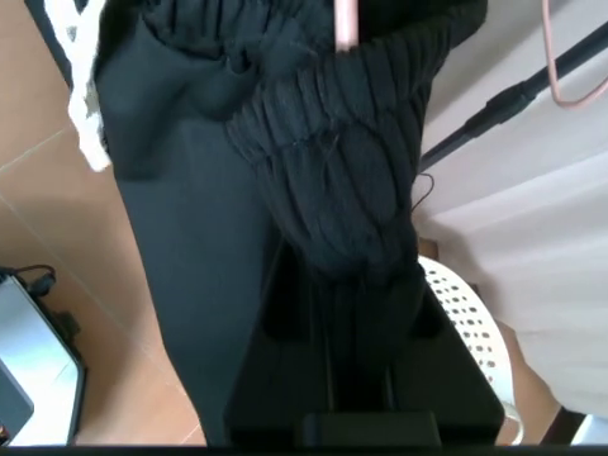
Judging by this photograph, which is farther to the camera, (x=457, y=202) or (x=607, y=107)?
(x=457, y=202)

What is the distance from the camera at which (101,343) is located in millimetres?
1016

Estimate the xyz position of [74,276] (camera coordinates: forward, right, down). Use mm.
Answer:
(1032, -587, 125)

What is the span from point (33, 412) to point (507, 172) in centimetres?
105.0

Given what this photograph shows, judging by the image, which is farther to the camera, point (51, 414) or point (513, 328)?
point (513, 328)

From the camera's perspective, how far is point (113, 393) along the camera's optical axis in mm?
997

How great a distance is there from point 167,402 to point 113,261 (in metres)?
0.39

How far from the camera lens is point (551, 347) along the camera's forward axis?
1.22m

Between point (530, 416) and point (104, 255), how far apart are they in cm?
141.5

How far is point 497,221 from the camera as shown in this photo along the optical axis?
1.00 m

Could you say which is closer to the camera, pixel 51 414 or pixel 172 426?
pixel 51 414

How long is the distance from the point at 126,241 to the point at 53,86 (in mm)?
486

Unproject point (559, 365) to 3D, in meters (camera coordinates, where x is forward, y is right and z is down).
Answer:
(1.265, 0.807, 0.434)

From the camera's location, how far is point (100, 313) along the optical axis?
1032 millimetres

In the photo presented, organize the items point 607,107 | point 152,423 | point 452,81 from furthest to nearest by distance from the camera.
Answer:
point 152,423
point 452,81
point 607,107

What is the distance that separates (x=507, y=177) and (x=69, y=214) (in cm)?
107.9

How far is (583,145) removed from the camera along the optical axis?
70.1cm

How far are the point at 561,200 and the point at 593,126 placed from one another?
0.631 ft

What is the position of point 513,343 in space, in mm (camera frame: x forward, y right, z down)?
(1372, 716, 396)

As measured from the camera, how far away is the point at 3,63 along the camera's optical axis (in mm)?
1099

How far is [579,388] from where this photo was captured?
1.27 m

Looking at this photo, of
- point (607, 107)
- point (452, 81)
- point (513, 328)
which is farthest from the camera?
point (513, 328)

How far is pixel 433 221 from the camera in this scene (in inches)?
45.82
